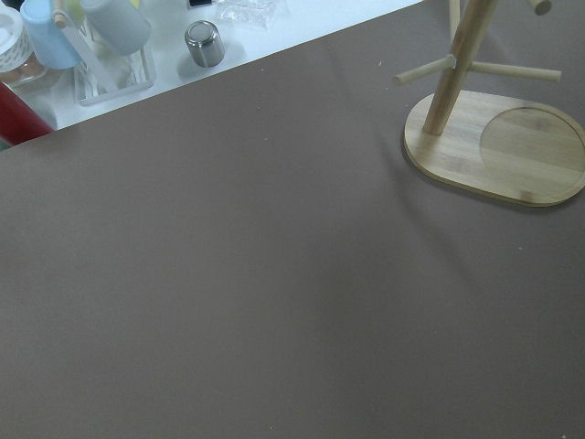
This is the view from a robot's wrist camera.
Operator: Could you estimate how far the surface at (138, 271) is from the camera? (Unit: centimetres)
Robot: 50.5 cm
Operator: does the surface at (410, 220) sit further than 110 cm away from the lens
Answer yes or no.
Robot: No
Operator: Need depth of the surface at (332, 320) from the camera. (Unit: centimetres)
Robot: 46.4 cm
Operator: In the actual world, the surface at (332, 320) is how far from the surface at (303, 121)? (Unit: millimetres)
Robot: 259 mm
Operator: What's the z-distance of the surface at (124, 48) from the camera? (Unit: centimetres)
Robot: 64.4 cm
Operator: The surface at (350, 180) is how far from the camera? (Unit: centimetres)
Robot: 52.1 cm
